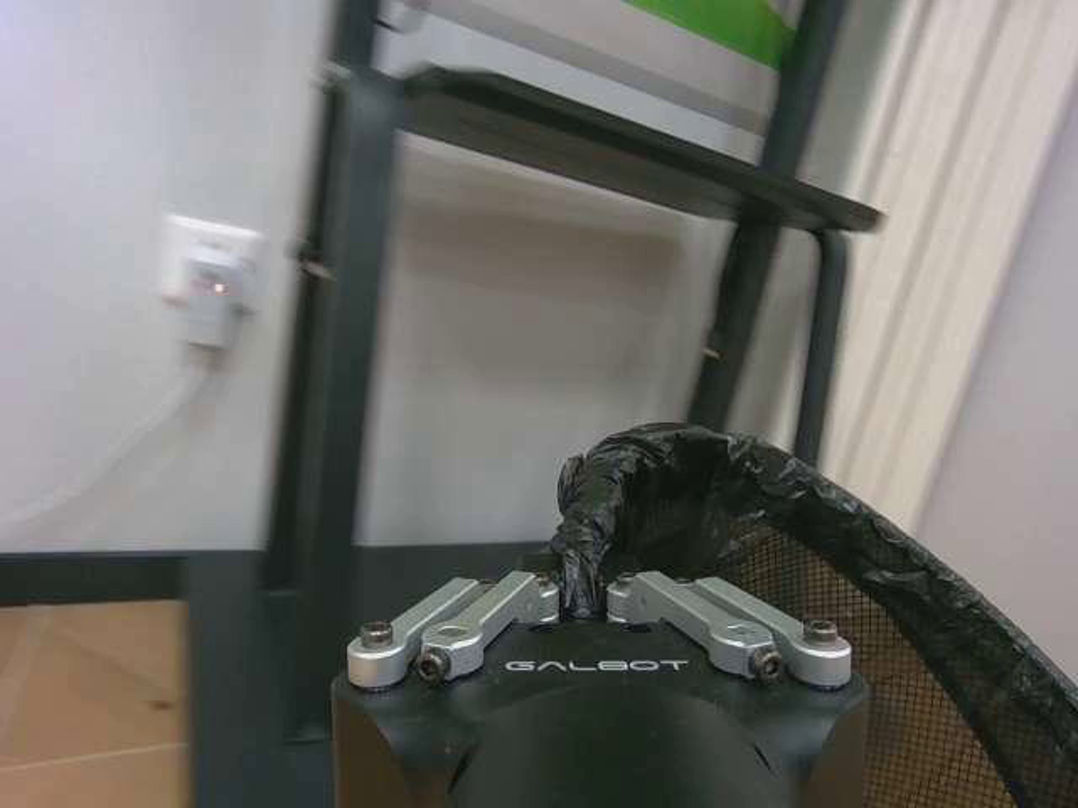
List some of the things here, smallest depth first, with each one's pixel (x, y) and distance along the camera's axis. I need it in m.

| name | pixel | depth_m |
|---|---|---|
| black metal rack | [270, 632] | 0.616 |
| white wall socket | [182, 236] | 0.659 |
| white power plug | [214, 297] | 0.661 |

